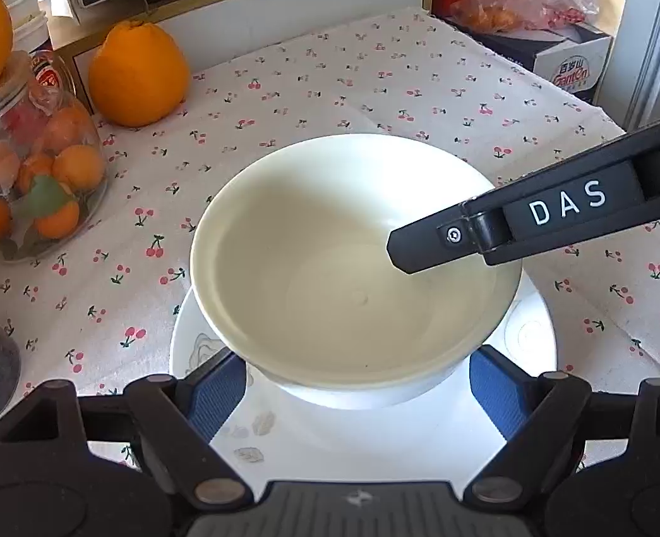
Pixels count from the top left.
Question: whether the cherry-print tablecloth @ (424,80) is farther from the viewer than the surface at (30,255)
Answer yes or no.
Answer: Yes.

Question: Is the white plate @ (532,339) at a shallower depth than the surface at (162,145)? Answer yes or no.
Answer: Yes.

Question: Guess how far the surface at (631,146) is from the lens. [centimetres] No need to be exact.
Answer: The surface at (631,146) sits about 8 centimeters away.

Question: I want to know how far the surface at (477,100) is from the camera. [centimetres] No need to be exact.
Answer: The surface at (477,100) sits about 40 centimeters away.

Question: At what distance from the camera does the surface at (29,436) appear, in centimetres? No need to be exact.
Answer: Around 8 centimeters.

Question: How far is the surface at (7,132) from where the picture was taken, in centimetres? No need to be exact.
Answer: Depth: 25 centimeters.

